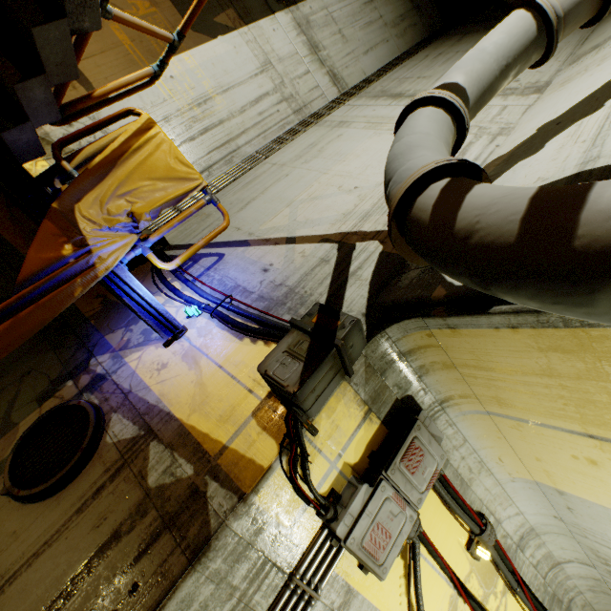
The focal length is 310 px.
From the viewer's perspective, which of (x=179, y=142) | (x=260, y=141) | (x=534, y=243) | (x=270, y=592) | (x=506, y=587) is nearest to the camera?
(x=534, y=243)

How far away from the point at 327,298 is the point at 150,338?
1984 mm

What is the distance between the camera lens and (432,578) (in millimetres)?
2850

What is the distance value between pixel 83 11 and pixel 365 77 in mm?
7426

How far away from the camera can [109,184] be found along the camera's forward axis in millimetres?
3170

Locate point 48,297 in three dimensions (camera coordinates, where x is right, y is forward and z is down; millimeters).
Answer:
(-2242, 2662, -71)

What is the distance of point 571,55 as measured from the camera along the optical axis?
19.1ft

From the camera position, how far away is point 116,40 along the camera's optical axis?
198 inches

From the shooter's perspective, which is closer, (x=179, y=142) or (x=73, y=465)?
(x=73, y=465)

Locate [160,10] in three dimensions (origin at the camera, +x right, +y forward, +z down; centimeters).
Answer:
(-256, 540, -523)

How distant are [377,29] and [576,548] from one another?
11.1 m

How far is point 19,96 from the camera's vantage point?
7.29 feet

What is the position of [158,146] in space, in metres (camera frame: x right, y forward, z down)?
(-1.65, 3.43, -1.79)

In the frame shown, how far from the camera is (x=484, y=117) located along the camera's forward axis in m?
4.96

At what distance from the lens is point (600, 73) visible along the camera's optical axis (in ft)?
13.0

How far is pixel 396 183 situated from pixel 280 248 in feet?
6.71

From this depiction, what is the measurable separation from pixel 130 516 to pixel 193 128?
5.82 m

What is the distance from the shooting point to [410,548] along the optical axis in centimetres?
262

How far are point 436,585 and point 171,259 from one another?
183 inches

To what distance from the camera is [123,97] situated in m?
3.24

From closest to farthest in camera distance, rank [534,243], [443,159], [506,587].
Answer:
[534,243] → [443,159] → [506,587]

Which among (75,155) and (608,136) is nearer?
(608,136)

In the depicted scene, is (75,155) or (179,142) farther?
(179,142)
